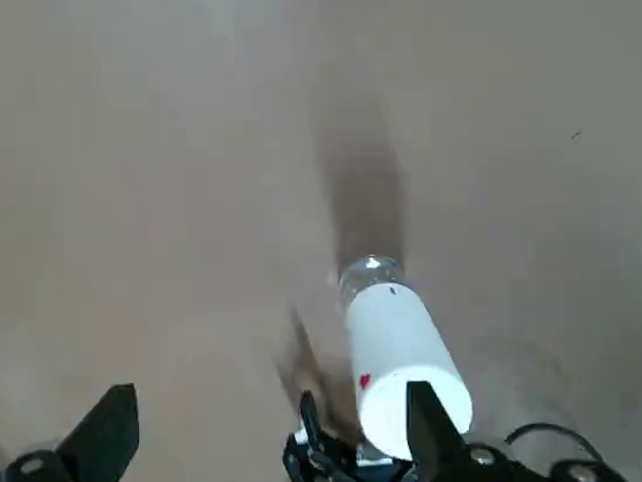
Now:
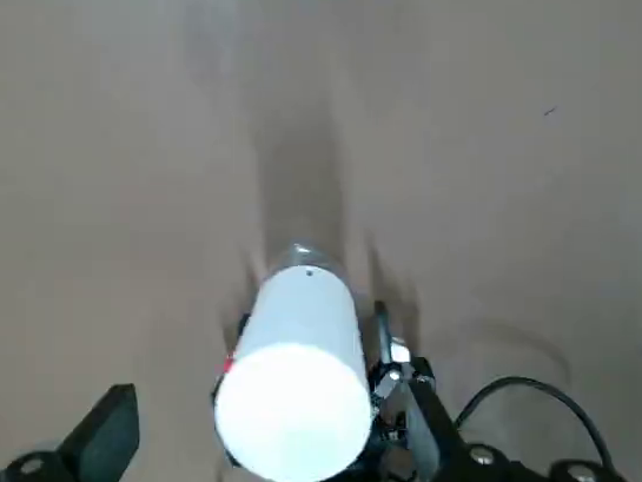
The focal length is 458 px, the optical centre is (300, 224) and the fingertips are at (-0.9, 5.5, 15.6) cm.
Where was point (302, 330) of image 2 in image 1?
[415, 353]
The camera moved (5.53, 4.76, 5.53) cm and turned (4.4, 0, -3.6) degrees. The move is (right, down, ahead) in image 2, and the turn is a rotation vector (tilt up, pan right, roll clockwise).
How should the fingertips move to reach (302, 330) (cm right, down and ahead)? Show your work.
In image 1: (415, 353)
Lens distortion: small
Without the rotation = (415, 353) rotated by (-4.4, 0, 3.6) degrees = (408, 399)
Disparity in x = 408 − 302 = 106 px
Pixels from centre = 408 − 300 = 108 px
Depth = (focal length × move right − pixels from centre × move ahead) / disparity = (458 × 5.53 − 108 × 5.53) / 106 = (2532.74 − 597.24) / 106 = 1935.5 / 106 = 18.3 cm
Right of the camera = (x − centre x) × depth / focal length = (302 − 300) × 18.3 / 458 = 0.1 cm
Down from the camera = (y − centre y) × depth / focal length = (330 − 224) × 18.3 / 458 = 4.2 cm
Offset = (right, down, depth) − fingertips = (0.1, 4.2, 18.3) − (-0.9, 5.5, 15.6) = (1.0, -1.3, 2.7) cm
Would the fingertips close on that exact spot? no
